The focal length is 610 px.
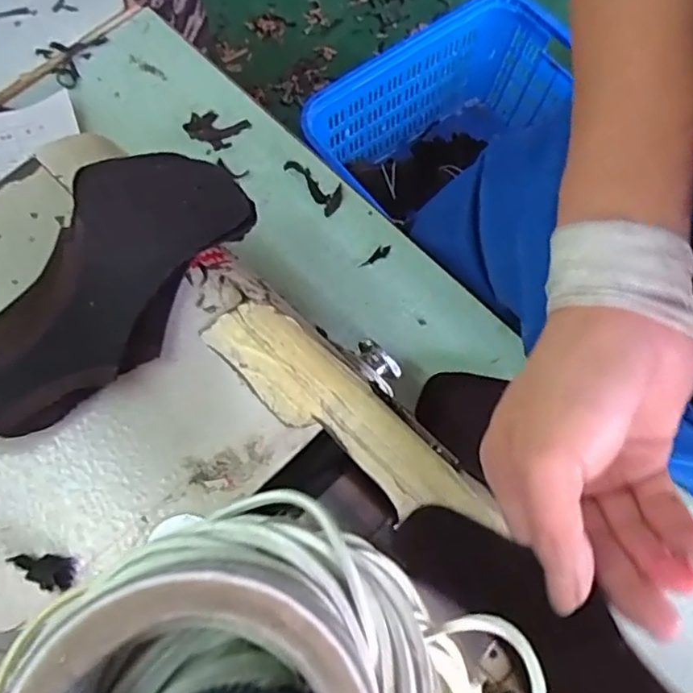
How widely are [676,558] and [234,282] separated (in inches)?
9.18

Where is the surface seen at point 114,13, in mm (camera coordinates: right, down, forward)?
(-205, -294, 531)

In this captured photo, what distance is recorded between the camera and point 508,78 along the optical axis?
50.59 inches

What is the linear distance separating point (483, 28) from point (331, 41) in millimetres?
385

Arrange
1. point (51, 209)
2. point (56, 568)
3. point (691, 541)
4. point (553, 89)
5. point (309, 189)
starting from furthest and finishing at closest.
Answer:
1. point (553, 89)
2. point (309, 189)
3. point (51, 209)
4. point (56, 568)
5. point (691, 541)

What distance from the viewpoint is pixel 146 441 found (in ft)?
0.947

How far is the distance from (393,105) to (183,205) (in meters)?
1.016

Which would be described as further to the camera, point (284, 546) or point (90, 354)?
point (90, 354)

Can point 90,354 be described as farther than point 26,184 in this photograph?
No

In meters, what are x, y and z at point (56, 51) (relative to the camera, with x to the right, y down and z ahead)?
(-0.251, -0.255, 0.519)

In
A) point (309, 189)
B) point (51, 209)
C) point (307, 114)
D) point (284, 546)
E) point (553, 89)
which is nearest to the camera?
point (284, 546)

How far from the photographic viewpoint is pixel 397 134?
1.288m

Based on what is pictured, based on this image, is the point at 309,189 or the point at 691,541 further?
the point at 309,189

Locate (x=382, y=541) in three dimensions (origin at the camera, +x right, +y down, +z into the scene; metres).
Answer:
(0.016, 0.089, 0.279)

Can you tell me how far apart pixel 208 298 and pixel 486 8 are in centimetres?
111.7

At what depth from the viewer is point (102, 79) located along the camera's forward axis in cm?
52.2

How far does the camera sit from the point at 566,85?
1.213 m

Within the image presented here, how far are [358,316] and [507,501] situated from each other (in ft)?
0.757

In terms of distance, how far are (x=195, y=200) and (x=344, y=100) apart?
899 mm

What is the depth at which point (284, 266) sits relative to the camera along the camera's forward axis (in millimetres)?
470

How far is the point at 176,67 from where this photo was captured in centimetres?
52.4

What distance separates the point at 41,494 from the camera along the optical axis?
28.0 cm

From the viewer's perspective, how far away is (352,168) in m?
1.276
